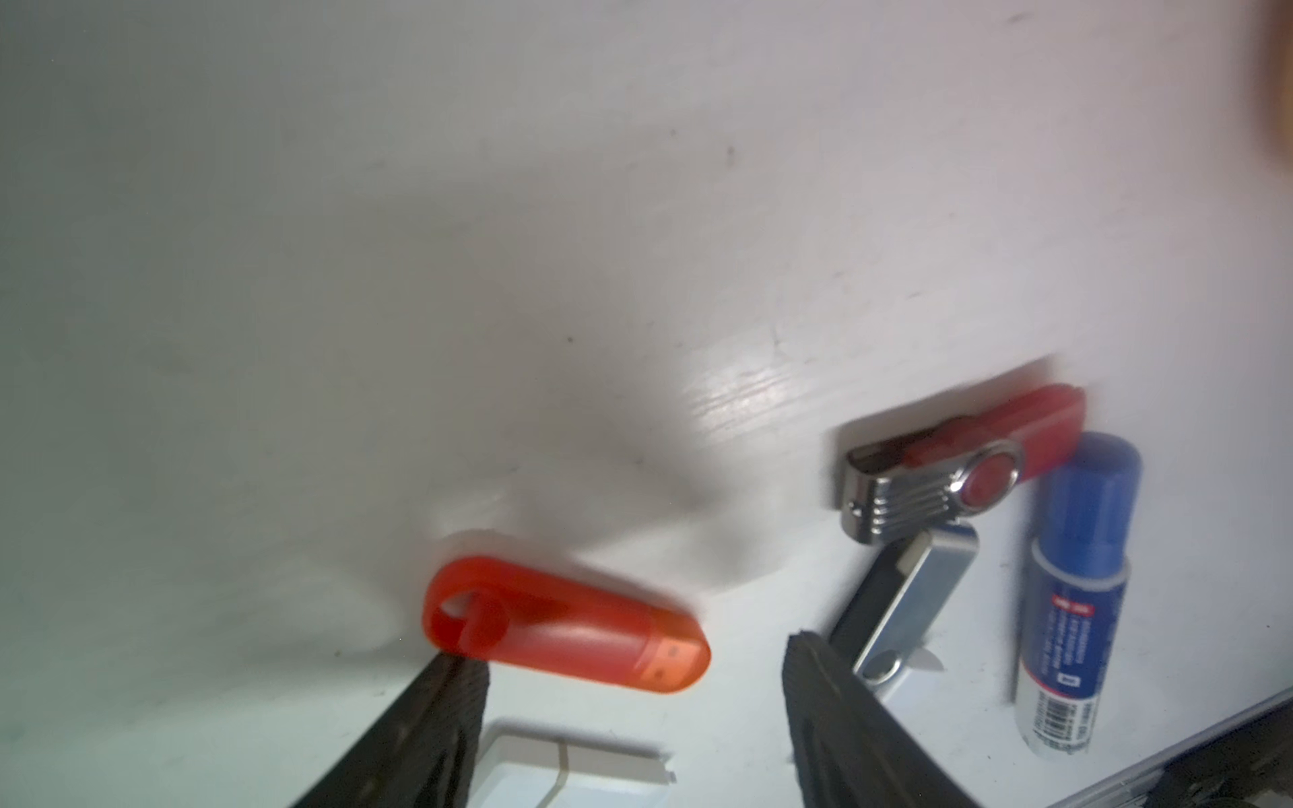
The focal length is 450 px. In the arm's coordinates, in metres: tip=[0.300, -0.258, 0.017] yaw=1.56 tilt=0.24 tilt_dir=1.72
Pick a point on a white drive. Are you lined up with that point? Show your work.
White drive: pixel (573, 776)
Going straight down, the gripper lands at: (642, 651)
Error right in the picture ≈ -0.018 m
Error up in the picture ≈ -0.043 m
Picture right, in the arm's axes = (cos(yaw), sin(yaw)) = (cos(1.56), sin(1.56)) = (0.011, 1.000)
Picture up, in the arm's axes = (-sin(yaw), cos(yaw)) = (-1.000, 0.011)
Move = error right × picture right + error up × picture up = -0.018 × (0.011, 1.000) + (-0.043) × (-1.000, 0.011) = (0.043, -0.018) m
Goal = tip + move = (0.300, -0.258) + (0.043, -0.018) = (0.343, -0.276) m
Distance to move = √(0.043² + (-0.018)²) = 0.047 m
Lined up (within 0.02 m)? 0.047 ≥ 0.02, so no
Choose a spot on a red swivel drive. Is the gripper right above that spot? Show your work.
Red swivel drive: pixel (966, 468)
Going straight down, the gripper lands at: (642, 651)
Error right in the picture ≈ 0.067 m
Error up in the picture ≈ 0.035 m
Picture right, in the arm's axes = (cos(yaw), sin(yaw)) = (cos(1.56), sin(1.56)) = (0.011, 1.000)
Picture up, in the arm's axes = (-sin(yaw), cos(yaw)) = (-1.000, 0.011)
Move = error right × picture right + error up × picture up = 0.067 × (0.011, 1.000) + 0.035 × (-1.000, 0.011) = (-0.034, 0.067) m
Goal = tip + move = (0.300, -0.258) + (-0.034, 0.067) = (0.266, -0.191) m
Distance to move = √((-0.034)² + 0.067²) = 0.075 m
Lined up (within 0.02 m)? 0.075 ≥ 0.02, so no
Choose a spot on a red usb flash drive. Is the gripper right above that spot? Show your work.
Red usb flash drive: pixel (559, 623)
Going straight down, the gripper lands at: (642, 651)
Error right in the picture ≈ -0.016 m
Error up in the picture ≈ 0.011 m
Picture right, in the arm's axes = (cos(yaw), sin(yaw)) = (cos(1.56), sin(1.56)) = (0.011, 1.000)
Picture up, in the arm's axes = (-sin(yaw), cos(yaw)) = (-1.000, 0.011)
Move = error right × picture right + error up × picture up = -0.016 × (0.011, 1.000) + 0.011 × (-1.000, 0.011) = (-0.011, -0.016) m
Goal = tip + move = (0.300, -0.258) + (-0.011, -0.016) = (0.289, -0.274) m
Distance to move = √((-0.011)² + (-0.016)²) = 0.019 m
Lined up (within 0.02 m)? 0.019 < 0.02, so yes
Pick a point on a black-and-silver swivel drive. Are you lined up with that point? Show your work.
Black-and-silver swivel drive: pixel (902, 610)
Going straight down, the gripper lands at: (642, 651)
Error right in the picture ≈ 0.064 m
Error up in the picture ≈ -0.003 m
Picture right, in the arm's axes = (cos(yaw), sin(yaw)) = (cos(1.56), sin(1.56)) = (0.011, 1.000)
Picture up, in the arm's axes = (-sin(yaw), cos(yaw)) = (-1.000, 0.011)
Move = error right × picture right + error up × picture up = 0.064 × (0.011, 1.000) + (-0.003) × (-1.000, 0.011) = (0.004, 0.064) m
Goal = tip + move = (0.300, -0.258) + (0.004, 0.064) = (0.304, -0.194) m
Distance to move = √(0.004² + 0.064²) = 0.064 m
Lined up (within 0.02 m)? 0.064 ≥ 0.02, so no
